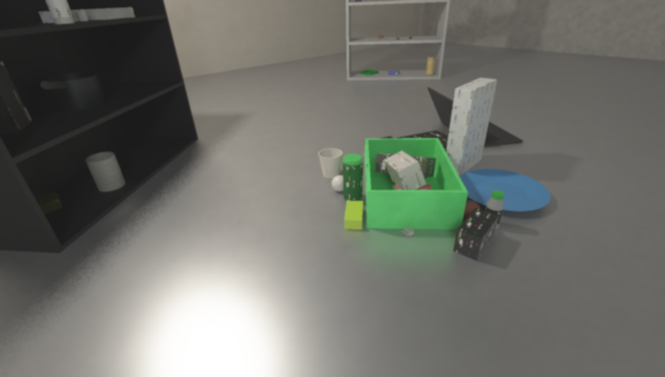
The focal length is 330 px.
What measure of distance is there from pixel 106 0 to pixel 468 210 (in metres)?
1.57

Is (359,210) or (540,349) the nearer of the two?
(540,349)

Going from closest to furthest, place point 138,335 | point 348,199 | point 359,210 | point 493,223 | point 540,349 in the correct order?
1. point 540,349
2. point 138,335
3. point 493,223
4. point 359,210
5. point 348,199

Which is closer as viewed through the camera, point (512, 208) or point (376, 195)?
point (376, 195)

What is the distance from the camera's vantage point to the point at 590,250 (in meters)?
0.83

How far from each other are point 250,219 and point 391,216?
0.42 m

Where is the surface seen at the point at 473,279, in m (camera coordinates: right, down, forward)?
(0.323, 0.208, 0.764)

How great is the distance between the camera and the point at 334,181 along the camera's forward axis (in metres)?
1.10

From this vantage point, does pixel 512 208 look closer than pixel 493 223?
No

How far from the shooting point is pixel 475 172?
46.04 inches

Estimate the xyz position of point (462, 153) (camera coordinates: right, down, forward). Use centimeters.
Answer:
(44.3, -11.9, 113.5)

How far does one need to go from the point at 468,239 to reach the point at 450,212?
4.42 inches

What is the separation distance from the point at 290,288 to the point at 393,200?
351 millimetres

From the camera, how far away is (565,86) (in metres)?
2.22

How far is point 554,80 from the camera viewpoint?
2366 millimetres

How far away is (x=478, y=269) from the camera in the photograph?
79.2 cm

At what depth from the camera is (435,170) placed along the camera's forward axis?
1.19 meters

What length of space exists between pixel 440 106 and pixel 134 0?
53.20 inches

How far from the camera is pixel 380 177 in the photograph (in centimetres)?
119.6

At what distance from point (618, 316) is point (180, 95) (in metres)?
1.64

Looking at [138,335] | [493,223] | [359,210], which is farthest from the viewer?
[359,210]

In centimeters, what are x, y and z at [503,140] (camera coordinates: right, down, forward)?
(73.4, -20.7, 143.2)

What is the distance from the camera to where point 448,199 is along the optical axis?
2.887 feet
